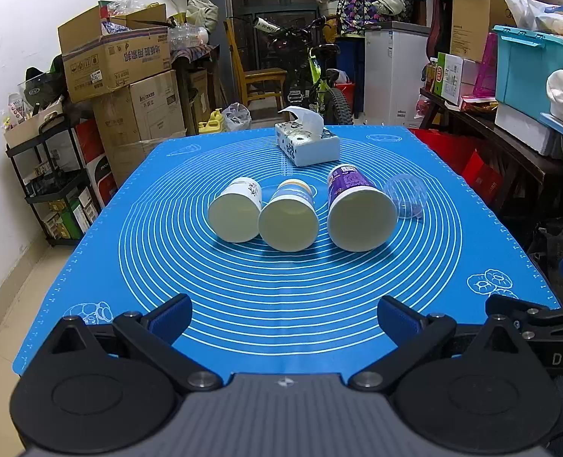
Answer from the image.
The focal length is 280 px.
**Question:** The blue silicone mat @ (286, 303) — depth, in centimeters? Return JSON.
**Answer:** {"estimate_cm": 27.7}

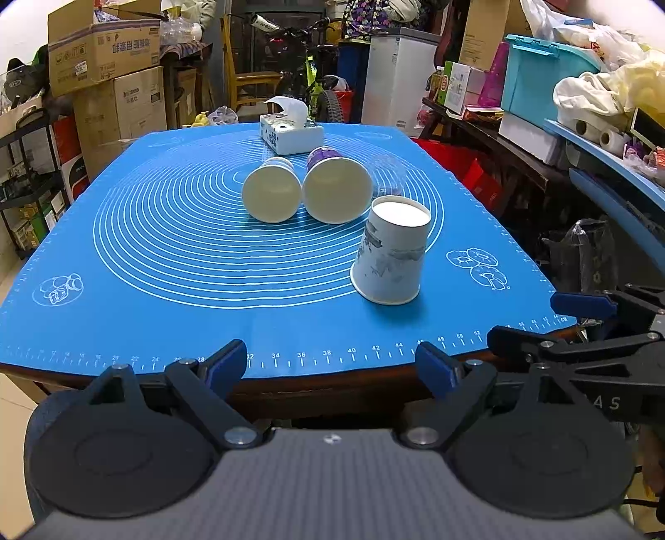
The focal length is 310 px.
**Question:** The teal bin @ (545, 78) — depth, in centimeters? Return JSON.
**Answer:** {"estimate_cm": 58.3}

